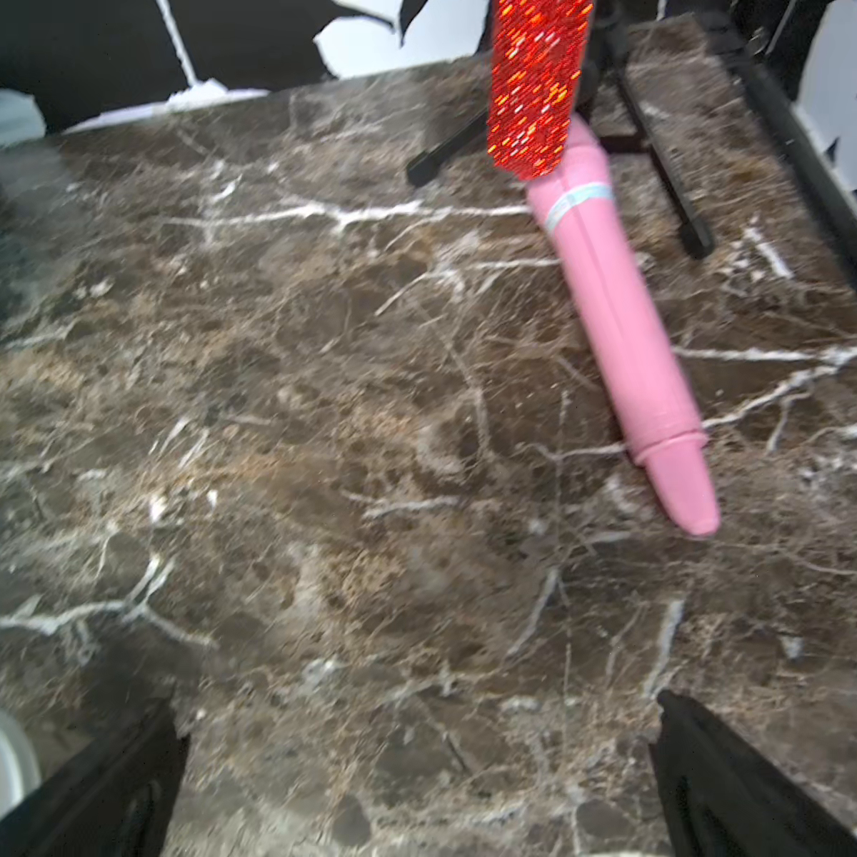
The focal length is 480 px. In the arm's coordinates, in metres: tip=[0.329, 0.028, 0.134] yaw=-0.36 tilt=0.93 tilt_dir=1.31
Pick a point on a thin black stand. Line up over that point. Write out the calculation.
Thin black stand: pixel (666, 177)
Where the gripper would land: (450, 706)
Gap right in the picture ≈ 0.129 m
Gap up in the picture ≈ 0.248 m
Picture right, in the arm's axes = (cos(yaw), sin(yaw)) = (cos(-0.36), sin(-0.36)) = (0.936, -0.352)
Picture up, in the arm's axes = (-sin(yaw), cos(yaw)) = (0.352, 0.936)
Move = gap right · picture right + gap up · picture up = 0.129 · (0.936, -0.352) + 0.248 · (0.352, 0.936) = (0.208, 0.187) m
New position = tip + move = (0.329, 0.028) + (0.208, 0.187) = (0.537, 0.215) m
Distance to move = √(0.208² + 0.187²) = 0.280 m
Lined up to begin with (within 0.02 m)? 0.280 ≥ 0.02, so no
